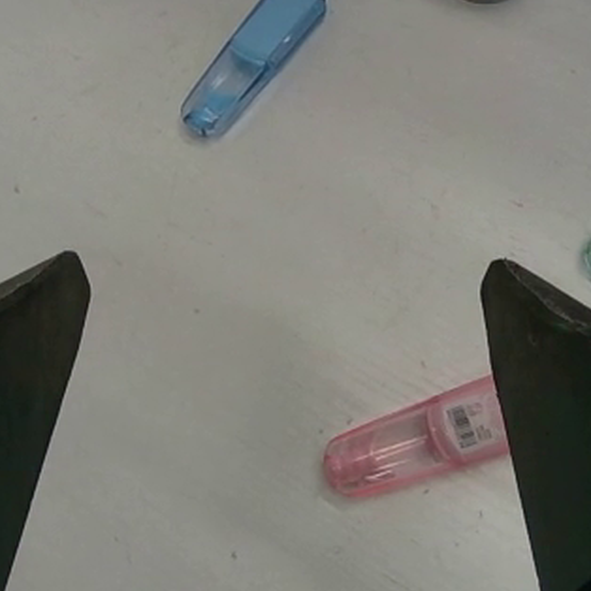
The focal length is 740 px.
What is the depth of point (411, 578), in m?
0.241
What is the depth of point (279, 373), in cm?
27.1
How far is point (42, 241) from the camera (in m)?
0.299
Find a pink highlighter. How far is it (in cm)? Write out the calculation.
Location: (452, 430)
Edge pixels: (403, 408), (424, 477)
Apparent size = √((424 − 403)² + (477 − 408)²) = 72 px
Physical size ≈ 2.3 cm
Distance = focal length × physical size ÷ apparent size = 740 × 2.3 ÷ 72 = 23.6 cm
